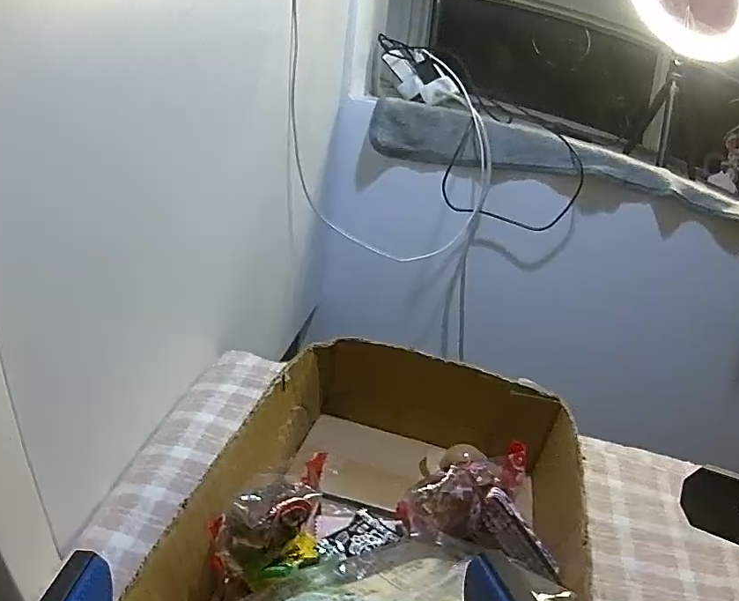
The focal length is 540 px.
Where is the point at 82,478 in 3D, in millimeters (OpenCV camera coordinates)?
(-157, 93, 254)

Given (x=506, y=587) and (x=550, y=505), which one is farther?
(x=550, y=505)

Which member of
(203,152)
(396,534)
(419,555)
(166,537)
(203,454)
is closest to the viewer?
(166,537)

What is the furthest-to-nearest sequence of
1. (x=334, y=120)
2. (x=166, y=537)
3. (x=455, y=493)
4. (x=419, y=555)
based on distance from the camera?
(x=334, y=120), (x=455, y=493), (x=419, y=555), (x=166, y=537)

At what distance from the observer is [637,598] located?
26.0 cm

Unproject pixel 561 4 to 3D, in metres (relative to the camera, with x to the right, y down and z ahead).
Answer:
(0.535, -0.815, 1.244)

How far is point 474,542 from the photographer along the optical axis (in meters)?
0.222

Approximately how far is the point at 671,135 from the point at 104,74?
0.861m

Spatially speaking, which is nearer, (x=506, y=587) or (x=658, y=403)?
(x=506, y=587)

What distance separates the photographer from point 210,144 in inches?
14.11

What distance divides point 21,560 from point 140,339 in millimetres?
152

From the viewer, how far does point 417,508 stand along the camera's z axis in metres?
0.242

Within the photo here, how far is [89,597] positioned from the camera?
0.082 m

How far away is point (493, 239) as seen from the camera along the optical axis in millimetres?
762

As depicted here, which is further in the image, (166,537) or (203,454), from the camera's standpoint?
(203,454)

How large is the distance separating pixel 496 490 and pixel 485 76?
4.574 ft

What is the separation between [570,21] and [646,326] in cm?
97.0

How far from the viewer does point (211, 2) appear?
30.6 cm

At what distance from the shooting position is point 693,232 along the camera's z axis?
694 millimetres

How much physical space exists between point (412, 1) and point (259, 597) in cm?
144.3

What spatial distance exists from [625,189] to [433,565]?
658mm

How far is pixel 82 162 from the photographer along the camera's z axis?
21.9cm

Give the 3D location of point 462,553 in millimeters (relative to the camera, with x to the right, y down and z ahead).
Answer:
(42, 104, 208)
